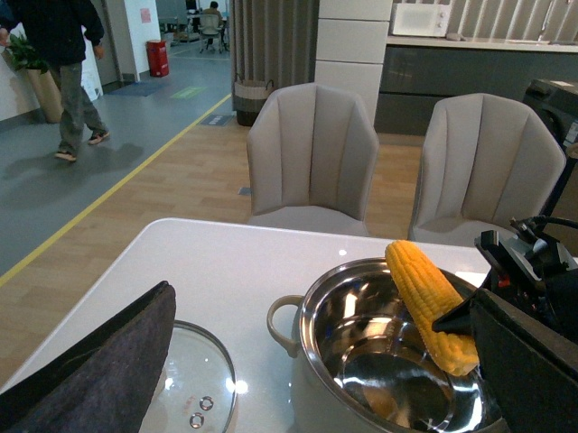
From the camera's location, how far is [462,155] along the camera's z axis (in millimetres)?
1298

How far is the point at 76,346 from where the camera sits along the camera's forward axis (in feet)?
0.239

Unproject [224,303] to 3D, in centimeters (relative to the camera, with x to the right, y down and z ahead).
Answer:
(-10.7, 13.7, 60.7)

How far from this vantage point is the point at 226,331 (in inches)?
21.75

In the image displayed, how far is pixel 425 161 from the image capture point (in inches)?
49.70

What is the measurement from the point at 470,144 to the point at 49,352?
4.424 ft

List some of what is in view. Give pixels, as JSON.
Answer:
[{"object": "person", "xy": [62, 62]}]

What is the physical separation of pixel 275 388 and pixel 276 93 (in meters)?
1.111

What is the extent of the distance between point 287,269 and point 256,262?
6.5 cm

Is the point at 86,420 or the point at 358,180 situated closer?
the point at 86,420

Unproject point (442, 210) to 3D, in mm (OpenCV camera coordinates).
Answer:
(597, -45, 1396)

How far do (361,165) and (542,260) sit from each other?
3.465 feet

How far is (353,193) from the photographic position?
54.29 inches

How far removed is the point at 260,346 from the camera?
528 mm

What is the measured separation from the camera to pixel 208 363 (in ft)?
1.628

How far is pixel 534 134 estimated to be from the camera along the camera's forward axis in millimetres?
1231

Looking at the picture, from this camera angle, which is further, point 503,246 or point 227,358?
point 227,358

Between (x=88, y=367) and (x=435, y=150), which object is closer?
(x=88, y=367)
